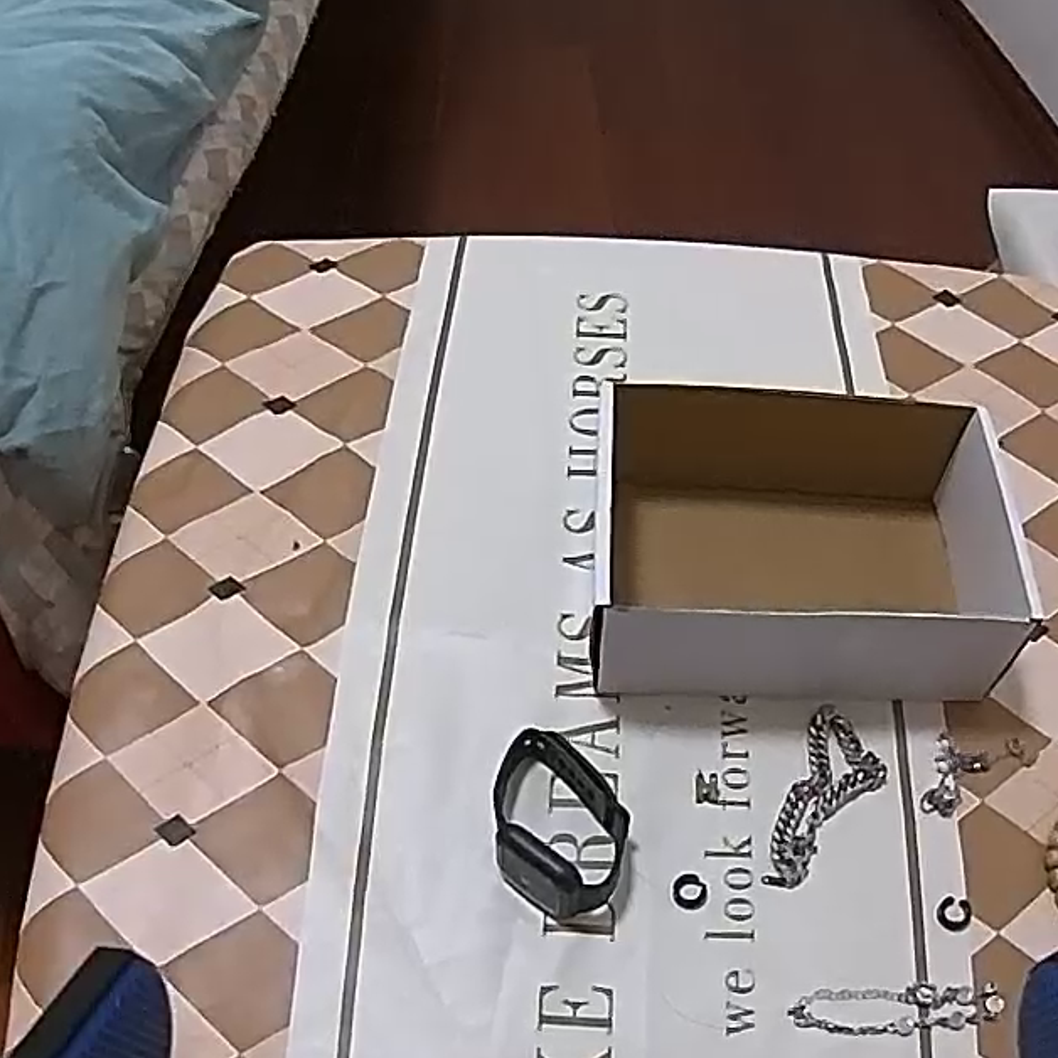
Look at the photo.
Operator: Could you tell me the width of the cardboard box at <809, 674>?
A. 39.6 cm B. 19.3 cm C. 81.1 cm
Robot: B.
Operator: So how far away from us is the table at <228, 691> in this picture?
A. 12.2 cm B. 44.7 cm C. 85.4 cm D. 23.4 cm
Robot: B.
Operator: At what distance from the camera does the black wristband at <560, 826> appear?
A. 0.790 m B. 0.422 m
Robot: B.
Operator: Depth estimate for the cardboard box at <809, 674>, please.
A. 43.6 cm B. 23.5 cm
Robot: A.
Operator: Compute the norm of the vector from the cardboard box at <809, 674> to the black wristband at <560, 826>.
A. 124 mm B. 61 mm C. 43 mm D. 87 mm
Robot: A.
